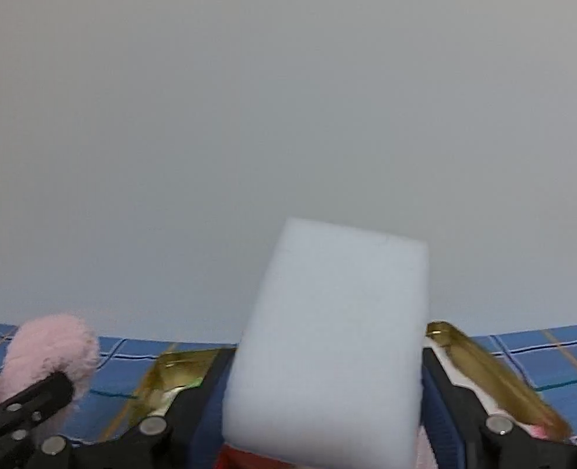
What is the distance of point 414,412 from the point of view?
0.089 m

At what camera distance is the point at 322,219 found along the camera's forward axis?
376mm

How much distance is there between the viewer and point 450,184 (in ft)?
1.141

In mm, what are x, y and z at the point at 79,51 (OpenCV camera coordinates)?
(-276, -241, 363)

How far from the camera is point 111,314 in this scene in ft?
1.466

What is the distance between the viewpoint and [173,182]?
1.279ft

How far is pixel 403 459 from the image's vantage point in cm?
8.1

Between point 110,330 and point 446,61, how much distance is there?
536 millimetres

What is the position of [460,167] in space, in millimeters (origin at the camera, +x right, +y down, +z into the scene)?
(179, -73, 342)

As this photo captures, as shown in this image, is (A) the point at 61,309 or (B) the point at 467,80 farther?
(A) the point at 61,309

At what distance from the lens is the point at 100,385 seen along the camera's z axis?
34.0 centimetres

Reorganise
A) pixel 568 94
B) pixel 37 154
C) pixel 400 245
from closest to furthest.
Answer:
pixel 400 245 → pixel 568 94 → pixel 37 154

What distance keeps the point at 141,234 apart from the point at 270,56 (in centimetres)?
25.1

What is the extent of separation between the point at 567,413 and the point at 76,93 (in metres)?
0.644

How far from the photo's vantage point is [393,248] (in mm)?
121

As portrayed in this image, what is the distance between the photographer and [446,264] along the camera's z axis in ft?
1.211

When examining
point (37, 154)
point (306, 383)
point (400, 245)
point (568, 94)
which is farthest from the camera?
point (37, 154)

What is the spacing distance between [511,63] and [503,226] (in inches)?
7.32

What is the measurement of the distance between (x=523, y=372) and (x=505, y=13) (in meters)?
0.393

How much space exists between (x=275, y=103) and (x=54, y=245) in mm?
364

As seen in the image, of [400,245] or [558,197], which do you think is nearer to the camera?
[400,245]

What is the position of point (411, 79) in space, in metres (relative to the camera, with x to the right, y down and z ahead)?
(0.121, -0.161, 0.326)

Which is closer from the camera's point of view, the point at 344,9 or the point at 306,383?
the point at 306,383
